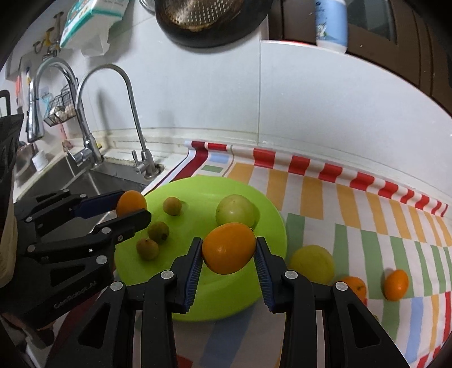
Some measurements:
Does the orange near (x=229, y=245) come in wider than 2.1 centimetres?
(a) No
(b) Yes
-> b
Is the yellow-green fruit near (x=311, y=261) on the right-hand or left-hand side of the lime green plate near (x=222, y=295) in this picture?
(a) left
(b) right
-> b
For the orange near (x=229, y=245) to end up at the yellow-green fruit near (x=311, y=261), does it shift right or left?
(a) right
(b) left
-> a
Camera-relative depth: does the lime green plate near (x=222, y=295) move closer or farther to get to the orange near (x=229, y=245)?
(a) closer
(b) farther
-> a
i need to know: does the yellow-green fruit near (x=311, y=261) go farther from the camera or closer to the camera when it's moved to the orange near (x=229, y=245)?
(a) closer
(b) farther
-> a
